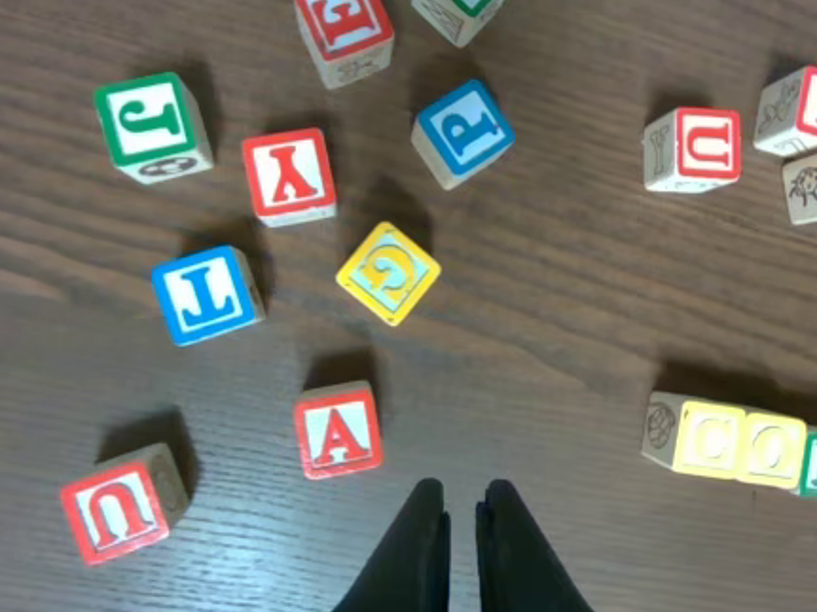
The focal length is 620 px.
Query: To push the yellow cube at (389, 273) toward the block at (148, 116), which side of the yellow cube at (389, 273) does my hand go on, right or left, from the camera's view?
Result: right
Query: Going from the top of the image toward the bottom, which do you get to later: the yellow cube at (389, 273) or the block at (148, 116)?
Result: the yellow cube
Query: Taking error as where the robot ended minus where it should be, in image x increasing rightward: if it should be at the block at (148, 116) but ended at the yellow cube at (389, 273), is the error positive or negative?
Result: positive
